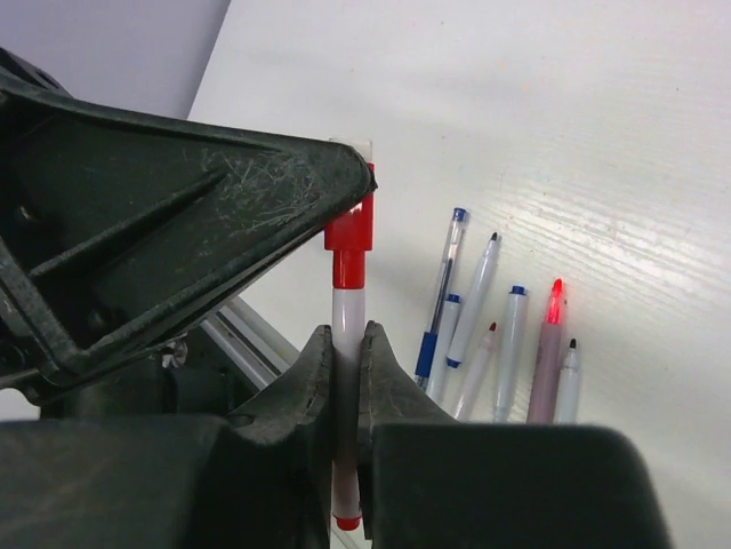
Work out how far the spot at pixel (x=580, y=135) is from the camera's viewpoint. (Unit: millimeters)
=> 255
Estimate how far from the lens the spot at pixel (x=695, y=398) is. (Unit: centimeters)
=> 20.7
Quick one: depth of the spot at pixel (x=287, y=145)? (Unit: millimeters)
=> 111
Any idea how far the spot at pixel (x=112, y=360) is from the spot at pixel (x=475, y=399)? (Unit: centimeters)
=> 21.9
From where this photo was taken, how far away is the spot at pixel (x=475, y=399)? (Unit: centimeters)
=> 27.4
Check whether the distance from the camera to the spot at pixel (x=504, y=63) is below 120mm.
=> no
